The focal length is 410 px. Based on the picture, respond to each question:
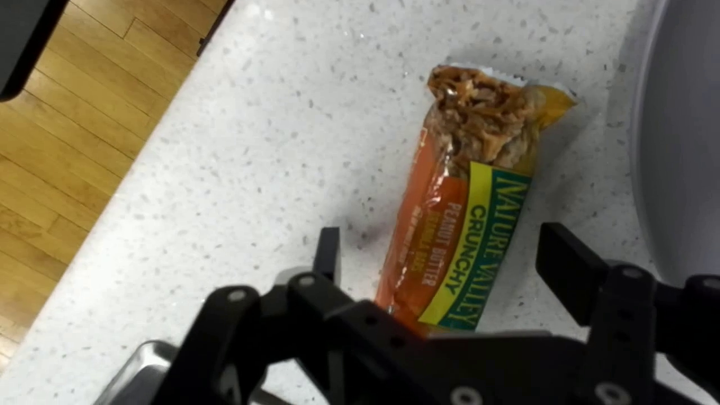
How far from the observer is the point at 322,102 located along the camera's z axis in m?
0.159

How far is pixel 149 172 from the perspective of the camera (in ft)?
0.535

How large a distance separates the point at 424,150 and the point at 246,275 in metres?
0.093

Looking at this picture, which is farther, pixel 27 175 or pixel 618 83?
pixel 27 175

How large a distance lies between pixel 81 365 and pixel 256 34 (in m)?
0.166

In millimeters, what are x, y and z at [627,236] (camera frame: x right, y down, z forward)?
(116, 17, 181)

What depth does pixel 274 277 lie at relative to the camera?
179 millimetres

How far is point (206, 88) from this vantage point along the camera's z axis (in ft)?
0.508

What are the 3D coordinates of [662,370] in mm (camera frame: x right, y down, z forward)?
(147, 85, 202)

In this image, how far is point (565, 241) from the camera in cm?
14.0

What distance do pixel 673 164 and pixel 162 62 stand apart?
1025mm

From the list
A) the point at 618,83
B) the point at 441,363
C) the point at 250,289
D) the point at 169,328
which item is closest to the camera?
the point at 441,363

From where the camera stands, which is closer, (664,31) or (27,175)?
(664,31)

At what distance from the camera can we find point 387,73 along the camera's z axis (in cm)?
15.7

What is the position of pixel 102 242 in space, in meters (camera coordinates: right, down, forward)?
(-0.108, 0.018, 0.170)

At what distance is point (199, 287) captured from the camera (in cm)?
17.8

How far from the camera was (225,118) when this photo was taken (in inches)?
6.24

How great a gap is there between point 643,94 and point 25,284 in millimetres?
1386

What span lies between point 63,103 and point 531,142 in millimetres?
1136

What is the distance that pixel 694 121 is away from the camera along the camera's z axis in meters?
0.165

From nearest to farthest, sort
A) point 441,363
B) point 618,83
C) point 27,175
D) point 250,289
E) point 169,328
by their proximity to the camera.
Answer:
point 441,363 < point 250,289 < point 618,83 < point 169,328 < point 27,175

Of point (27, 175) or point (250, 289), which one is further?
point (27, 175)

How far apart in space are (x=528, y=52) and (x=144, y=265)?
17.8 centimetres
